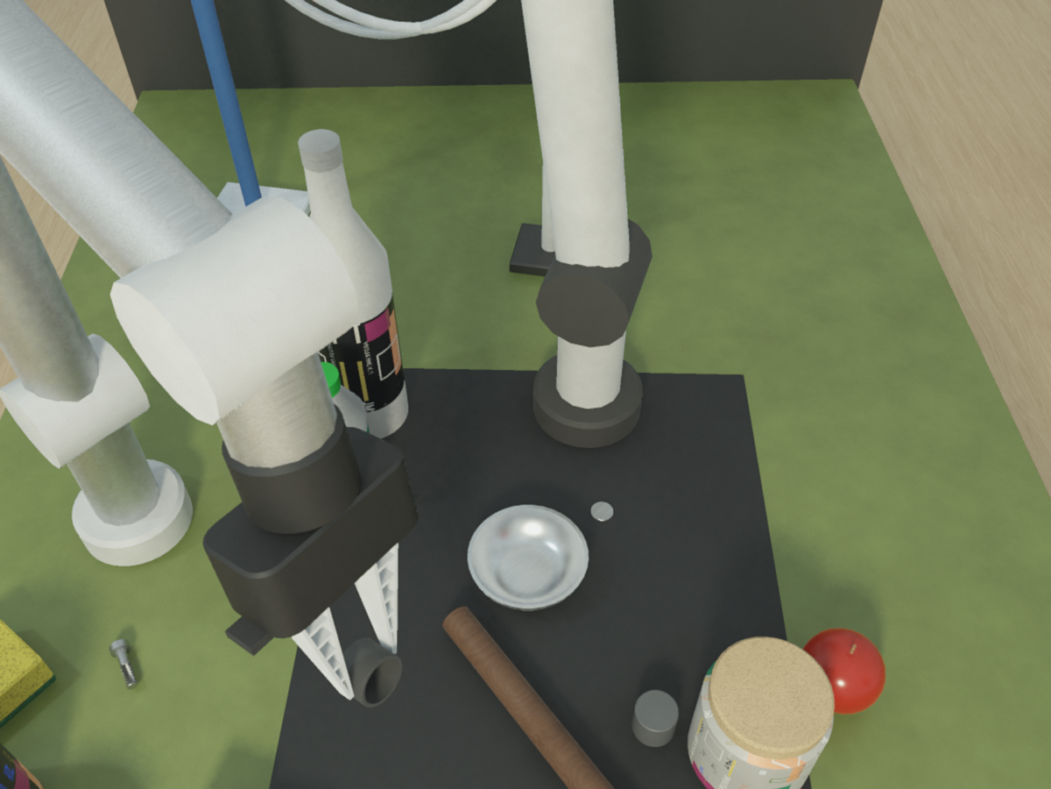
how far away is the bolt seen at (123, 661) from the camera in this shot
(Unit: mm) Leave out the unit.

757

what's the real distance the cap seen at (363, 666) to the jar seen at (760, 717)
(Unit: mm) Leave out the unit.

257

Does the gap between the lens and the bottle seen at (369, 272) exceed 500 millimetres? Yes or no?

yes

